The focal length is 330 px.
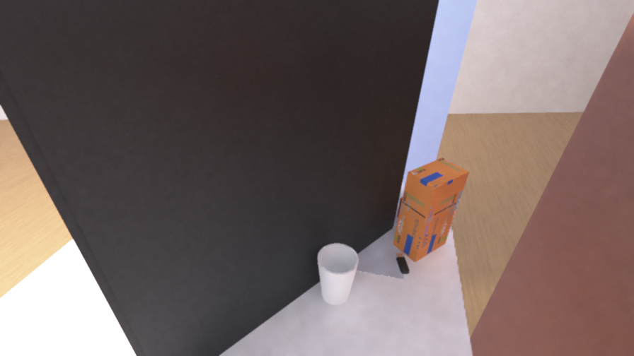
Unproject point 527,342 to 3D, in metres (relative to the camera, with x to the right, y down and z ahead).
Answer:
(0.489, 0.382, 0.757)

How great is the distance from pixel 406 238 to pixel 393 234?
0.068 meters

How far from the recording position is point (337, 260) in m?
0.577

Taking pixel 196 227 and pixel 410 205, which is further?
pixel 410 205

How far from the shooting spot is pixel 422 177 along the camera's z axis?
0.573 meters

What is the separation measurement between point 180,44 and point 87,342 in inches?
19.51

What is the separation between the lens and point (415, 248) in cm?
63.4

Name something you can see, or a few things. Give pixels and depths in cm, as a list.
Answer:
- box (429,208): 57.3 cm
- USB stick (402,263): 63.5 cm
- cup (339,263): 57.9 cm

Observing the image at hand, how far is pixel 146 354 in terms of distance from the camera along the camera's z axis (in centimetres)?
38.7

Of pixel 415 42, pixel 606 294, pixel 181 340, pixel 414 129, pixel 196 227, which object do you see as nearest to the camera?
pixel 196 227

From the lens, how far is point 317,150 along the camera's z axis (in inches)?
17.37

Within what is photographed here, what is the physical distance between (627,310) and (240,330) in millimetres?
584

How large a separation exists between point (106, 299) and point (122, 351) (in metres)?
0.235

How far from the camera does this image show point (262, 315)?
52.3 centimetres

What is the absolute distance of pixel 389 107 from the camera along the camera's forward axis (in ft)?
1.689

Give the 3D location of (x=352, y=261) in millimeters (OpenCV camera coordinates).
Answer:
(60, 143, 557)

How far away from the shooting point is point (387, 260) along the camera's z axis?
0.653 meters

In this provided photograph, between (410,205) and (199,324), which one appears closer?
(199,324)
